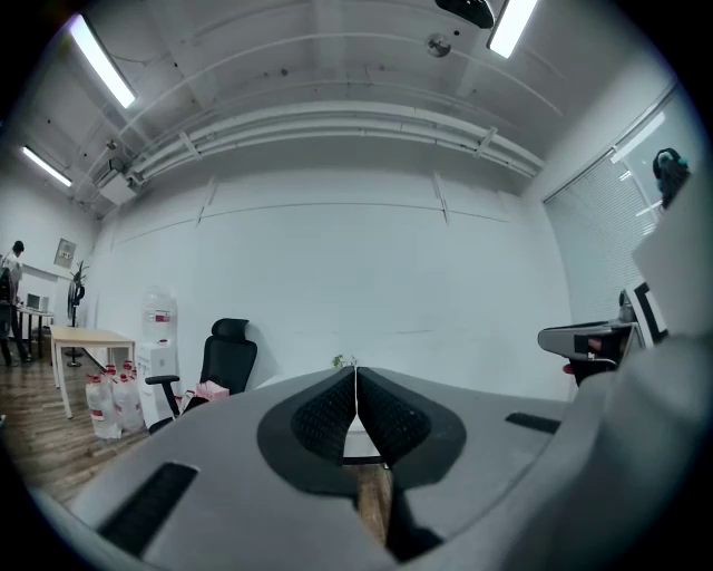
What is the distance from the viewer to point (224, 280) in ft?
4.120

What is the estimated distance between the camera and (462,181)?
1589 millimetres

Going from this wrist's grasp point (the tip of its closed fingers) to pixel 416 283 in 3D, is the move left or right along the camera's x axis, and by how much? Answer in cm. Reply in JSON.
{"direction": "right", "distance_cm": 47.8}

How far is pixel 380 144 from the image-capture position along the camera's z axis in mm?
1673

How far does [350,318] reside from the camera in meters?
1.216

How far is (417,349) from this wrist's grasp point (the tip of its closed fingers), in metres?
1.237

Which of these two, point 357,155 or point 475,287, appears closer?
point 475,287

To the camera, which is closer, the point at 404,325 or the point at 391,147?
the point at 404,325

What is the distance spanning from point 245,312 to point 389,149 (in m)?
2.272

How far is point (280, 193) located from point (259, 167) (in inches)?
23.29

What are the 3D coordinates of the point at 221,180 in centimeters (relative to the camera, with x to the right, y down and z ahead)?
(-162.7, -128.2, 152.6)

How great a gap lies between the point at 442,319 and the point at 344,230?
1.083 metres

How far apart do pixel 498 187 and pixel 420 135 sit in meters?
1.323

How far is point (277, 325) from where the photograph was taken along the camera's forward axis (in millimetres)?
1191

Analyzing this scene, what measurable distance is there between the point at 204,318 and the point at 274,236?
96.6 cm

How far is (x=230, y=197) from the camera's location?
4.778 ft

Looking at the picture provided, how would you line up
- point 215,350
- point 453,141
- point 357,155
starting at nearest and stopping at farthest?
point 215,350
point 453,141
point 357,155

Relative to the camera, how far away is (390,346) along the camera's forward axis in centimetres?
117.7

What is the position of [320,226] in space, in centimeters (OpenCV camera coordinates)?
(-29.5, -49.9, 138.0)

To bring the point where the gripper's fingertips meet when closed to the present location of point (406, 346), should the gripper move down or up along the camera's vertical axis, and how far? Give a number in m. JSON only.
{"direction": "down", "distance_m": 0.401}

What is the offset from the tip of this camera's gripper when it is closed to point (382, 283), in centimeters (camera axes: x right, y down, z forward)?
(20.6, -6.4, 117.0)

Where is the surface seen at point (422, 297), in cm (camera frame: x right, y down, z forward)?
(53.4, 9.5, 126.5)

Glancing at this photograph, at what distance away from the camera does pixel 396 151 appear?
1653 millimetres

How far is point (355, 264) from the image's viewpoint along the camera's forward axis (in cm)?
130.9

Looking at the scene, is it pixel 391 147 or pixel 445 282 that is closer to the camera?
pixel 445 282

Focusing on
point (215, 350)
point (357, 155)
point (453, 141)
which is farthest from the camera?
point (357, 155)

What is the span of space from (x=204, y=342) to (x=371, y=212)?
1880 mm
